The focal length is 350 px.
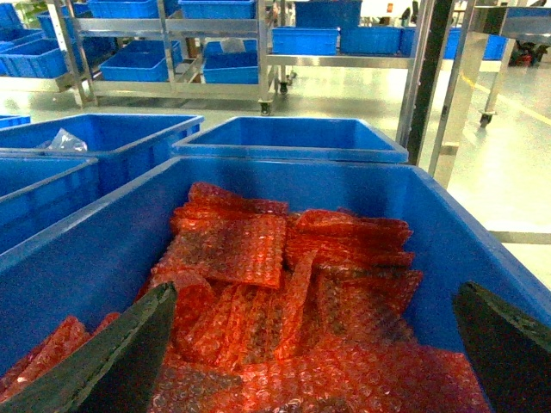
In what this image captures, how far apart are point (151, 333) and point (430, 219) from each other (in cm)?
35.1

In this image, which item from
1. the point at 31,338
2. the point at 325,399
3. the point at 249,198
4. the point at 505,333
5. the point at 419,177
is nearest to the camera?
the point at 505,333

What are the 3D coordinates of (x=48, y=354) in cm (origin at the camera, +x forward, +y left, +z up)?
(23.4, 15.8, -9.7)

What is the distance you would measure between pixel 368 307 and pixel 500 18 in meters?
0.58

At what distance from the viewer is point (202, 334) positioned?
0.27m

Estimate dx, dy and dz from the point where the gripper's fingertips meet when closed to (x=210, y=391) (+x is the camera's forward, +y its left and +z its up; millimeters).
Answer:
(125, 55, -95)

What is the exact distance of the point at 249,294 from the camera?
338 millimetres

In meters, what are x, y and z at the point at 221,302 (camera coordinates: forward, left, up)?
(0.312, 0.054, -0.081)

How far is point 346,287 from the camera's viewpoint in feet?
1.27

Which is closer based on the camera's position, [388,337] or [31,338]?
[31,338]

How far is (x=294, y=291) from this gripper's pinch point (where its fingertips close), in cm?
23.4

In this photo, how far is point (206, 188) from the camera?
480mm

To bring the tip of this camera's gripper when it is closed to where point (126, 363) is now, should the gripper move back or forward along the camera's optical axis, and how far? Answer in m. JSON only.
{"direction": "back", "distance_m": 0.028}

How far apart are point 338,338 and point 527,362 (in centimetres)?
21.4

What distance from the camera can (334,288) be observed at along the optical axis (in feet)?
1.24

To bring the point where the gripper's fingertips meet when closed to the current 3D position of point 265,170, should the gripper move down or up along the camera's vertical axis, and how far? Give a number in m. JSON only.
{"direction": "up", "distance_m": 0.084}

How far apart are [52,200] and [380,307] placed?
0.40m

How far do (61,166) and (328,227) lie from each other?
15.76 inches

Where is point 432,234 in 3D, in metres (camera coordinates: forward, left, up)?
(0.364, -0.159, -0.023)

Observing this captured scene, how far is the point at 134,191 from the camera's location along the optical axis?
37.2 centimetres

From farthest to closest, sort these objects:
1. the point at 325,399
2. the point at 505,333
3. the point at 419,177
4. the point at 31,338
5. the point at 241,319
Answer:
the point at 419,177, the point at 241,319, the point at 31,338, the point at 325,399, the point at 505,333

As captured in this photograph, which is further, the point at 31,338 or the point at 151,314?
the point at 31,338

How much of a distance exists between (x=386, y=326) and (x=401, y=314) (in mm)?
67

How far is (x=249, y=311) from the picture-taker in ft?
1.03

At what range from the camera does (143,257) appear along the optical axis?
0.39m

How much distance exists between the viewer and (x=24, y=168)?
1.694 ft
